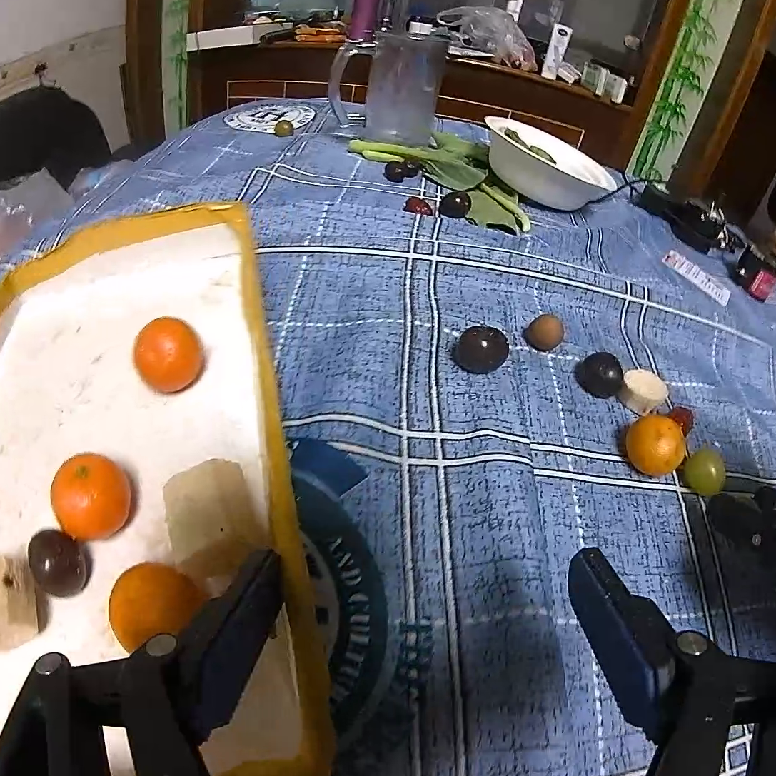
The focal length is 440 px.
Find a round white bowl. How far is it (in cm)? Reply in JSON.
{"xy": [563, 183], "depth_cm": 34.9}
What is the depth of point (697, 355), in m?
0.295
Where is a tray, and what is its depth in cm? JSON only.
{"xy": [198, 258], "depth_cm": 23.4}
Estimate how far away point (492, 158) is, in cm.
37.6
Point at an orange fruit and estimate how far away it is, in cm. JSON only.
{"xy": [91, 496], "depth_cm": 12.7}
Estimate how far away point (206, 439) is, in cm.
17.9
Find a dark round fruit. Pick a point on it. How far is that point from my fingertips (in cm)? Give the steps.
Where the fingertips would meet: pixel (427, 548), depth ≈ 13.1 cm
Dark round fruit: pixel (484, 348), depth ≈ 22.2 cm
Forward = object depth - fingertip depth = 22.2 - 13.1 = 9.1 cm
Right of the fingertips ≈ 2.9 cm
Down from the fingertips ≈ -7.9 cm
Total distance = √(forward² + right² + down²) = √(9.1² + 2.9² + (-7.9)²) = 12.4 cm
